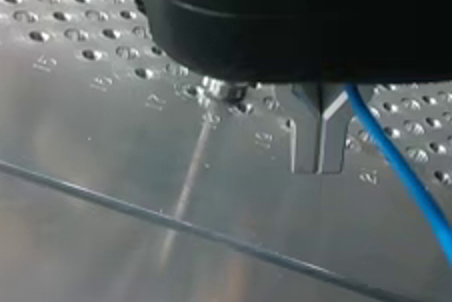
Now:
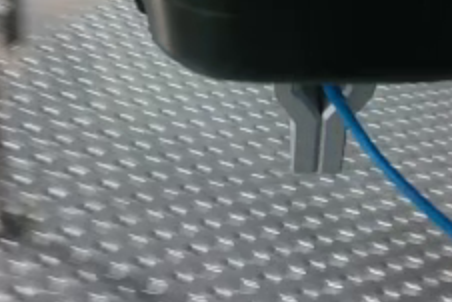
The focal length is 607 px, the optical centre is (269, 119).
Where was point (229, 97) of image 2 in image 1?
out of view
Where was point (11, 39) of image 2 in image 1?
out of view
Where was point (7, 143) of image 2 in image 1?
out of view
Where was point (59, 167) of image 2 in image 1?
out of view
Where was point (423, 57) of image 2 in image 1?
on the gripper
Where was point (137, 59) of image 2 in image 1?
out of view
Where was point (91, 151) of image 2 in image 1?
out of view
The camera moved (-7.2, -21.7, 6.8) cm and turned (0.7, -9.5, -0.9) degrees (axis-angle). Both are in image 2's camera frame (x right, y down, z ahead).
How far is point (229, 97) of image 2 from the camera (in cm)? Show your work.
Match in image 1: out of view, so can't triangulate
Depth by eye ≈ 43.2 cm
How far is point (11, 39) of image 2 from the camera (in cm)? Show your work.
Match in image 1: out of view, so can't triangulate
Depth by eye ≈ 23.0 cm
